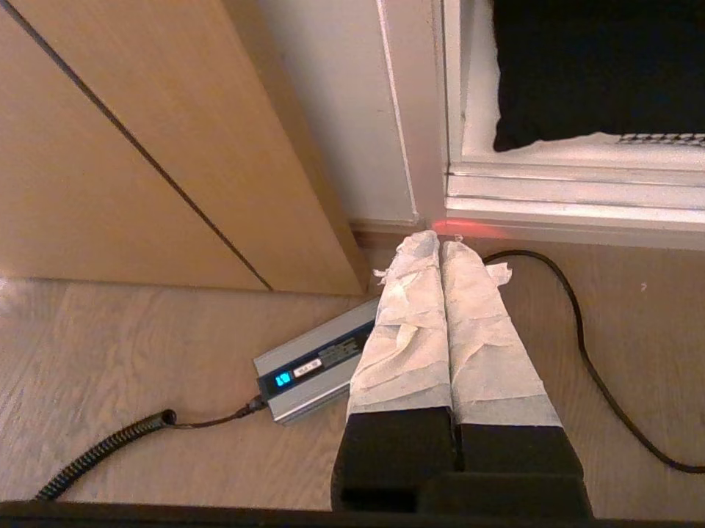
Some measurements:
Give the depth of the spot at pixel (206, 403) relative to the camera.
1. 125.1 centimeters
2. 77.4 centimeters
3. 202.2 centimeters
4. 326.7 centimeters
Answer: 2. 77.4 centimeters
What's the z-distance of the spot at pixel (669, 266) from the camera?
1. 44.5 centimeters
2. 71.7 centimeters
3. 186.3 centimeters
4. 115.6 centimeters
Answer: 2. 71.7 centimeters
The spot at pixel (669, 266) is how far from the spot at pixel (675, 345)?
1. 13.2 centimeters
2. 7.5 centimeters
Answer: 1. 13.2 centimeters
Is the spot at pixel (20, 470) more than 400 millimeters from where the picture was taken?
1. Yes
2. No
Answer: 1. Yes
